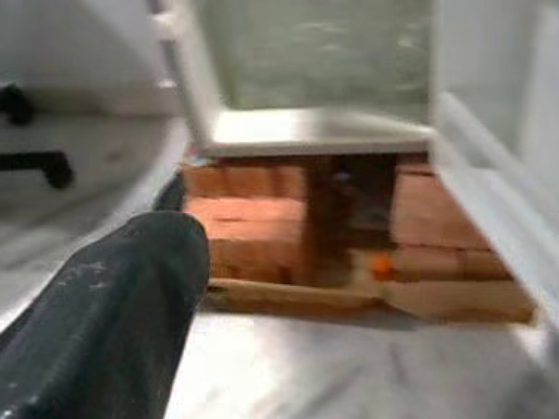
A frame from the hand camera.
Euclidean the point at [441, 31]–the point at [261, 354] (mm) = 559
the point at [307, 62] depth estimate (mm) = 937
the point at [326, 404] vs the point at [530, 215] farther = point at [326, 404]
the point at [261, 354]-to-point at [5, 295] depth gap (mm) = 182
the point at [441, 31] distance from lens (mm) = 655
